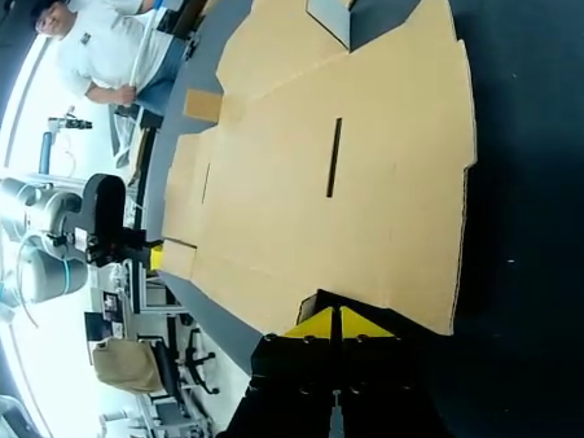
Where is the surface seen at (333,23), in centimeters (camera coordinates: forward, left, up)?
(12.8, -2.0, 11.3)

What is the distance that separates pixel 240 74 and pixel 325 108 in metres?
0.173

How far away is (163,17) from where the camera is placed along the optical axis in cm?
240.8

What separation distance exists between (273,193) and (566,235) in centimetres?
16.1

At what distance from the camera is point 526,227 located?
0.217 feet

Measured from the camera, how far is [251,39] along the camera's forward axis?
0.268 meters

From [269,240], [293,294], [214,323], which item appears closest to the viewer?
[293,294]

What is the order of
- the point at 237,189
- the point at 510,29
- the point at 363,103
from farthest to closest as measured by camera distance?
1. the point at 237,189
2. the point at 363,103
3. the point at 510,29

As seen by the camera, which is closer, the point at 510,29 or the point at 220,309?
the point at 510,29

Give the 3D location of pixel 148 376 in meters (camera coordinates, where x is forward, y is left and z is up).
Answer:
(1.987, 1.397, -1.459)

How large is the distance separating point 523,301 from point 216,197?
0.823ft

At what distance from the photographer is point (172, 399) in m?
2.127

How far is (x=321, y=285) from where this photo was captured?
0.446ft

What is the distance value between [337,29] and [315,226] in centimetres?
11.7

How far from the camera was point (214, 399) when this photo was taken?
7.227 feet

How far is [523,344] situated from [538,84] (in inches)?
3.79

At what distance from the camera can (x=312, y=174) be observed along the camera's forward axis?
15.0 centimetres

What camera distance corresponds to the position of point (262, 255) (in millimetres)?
183

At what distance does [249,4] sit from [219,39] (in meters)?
0.098

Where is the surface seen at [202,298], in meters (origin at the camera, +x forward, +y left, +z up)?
(0.280, 0.100, -0.087)

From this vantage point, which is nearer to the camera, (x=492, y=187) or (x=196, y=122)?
(x=492, y=187)

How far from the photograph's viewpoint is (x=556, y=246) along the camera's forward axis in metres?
0.057

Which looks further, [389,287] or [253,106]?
[253,106]
